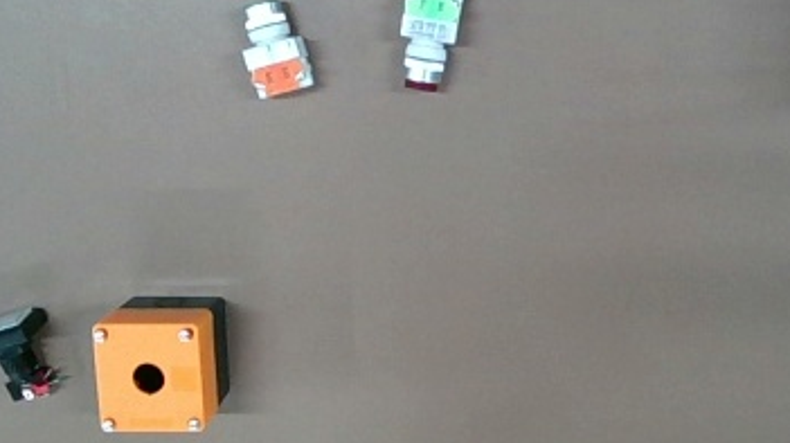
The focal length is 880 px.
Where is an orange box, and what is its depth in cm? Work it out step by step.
Location: (158, 347)
Edge pixels: (95, 364), (226, 364)
Size in pixels = 226 - 95 = 131 px
True size: about 8.6 cm
Distance from the camera = focal length * true size / size in pixels = 880 * 8.6 / 131 = 57.8 cm
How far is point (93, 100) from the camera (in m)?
0.614
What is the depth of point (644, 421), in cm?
65.7
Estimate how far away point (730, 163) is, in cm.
62.4
